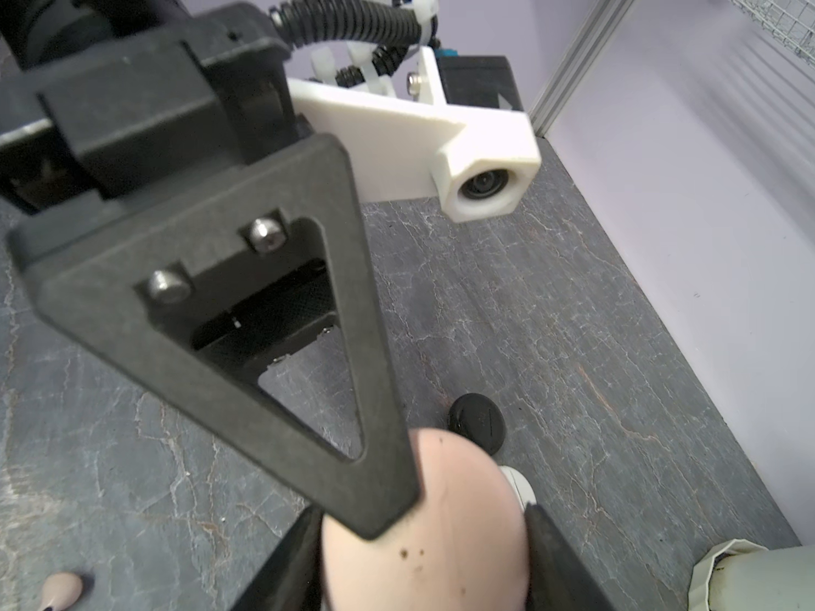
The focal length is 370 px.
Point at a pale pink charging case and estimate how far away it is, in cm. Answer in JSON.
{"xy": [429, 570], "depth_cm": 7.4}
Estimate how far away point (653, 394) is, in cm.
42.8
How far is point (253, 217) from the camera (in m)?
0.070
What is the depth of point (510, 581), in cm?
7.8
